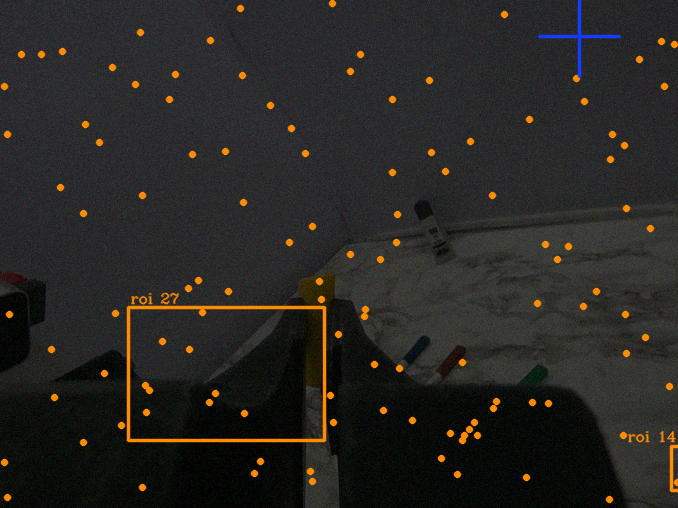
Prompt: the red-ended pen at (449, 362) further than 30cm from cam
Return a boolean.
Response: true

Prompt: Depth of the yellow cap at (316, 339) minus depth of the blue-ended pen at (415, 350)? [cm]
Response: about -36.9cm

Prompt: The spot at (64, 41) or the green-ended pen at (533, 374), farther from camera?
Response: the spot at (64, 41)

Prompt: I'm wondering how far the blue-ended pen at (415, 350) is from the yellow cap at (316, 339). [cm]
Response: about 39.1cm

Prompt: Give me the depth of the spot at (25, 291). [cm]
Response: about 19.4cm

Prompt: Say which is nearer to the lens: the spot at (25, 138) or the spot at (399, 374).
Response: the spot at (399, 374)

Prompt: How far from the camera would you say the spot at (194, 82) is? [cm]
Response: about 75.2cm

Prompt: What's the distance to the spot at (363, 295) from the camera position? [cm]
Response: about 68.7cm

